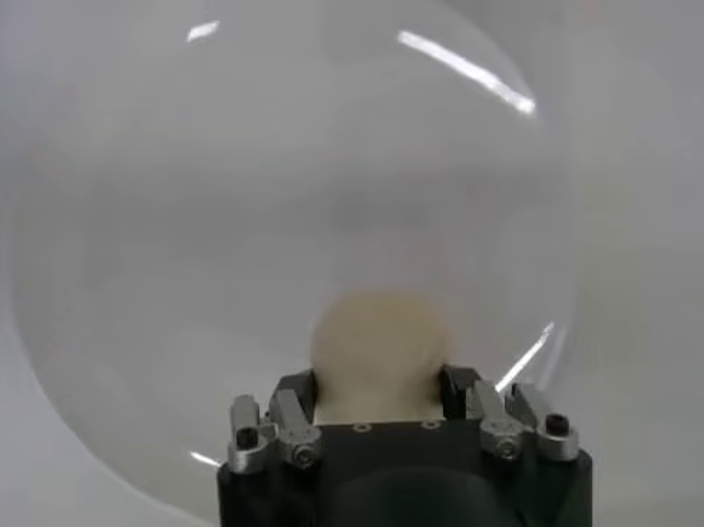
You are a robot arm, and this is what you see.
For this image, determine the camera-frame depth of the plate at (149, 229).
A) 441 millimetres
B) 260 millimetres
B)
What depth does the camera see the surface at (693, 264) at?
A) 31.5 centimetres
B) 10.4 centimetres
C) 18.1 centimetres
A)
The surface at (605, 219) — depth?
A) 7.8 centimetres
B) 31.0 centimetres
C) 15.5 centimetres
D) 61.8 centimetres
B)
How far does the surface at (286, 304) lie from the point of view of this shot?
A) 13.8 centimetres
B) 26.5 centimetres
B)
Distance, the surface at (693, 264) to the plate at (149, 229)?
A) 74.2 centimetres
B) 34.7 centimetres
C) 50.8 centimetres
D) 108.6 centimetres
B)
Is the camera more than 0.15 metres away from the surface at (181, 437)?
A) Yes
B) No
A)
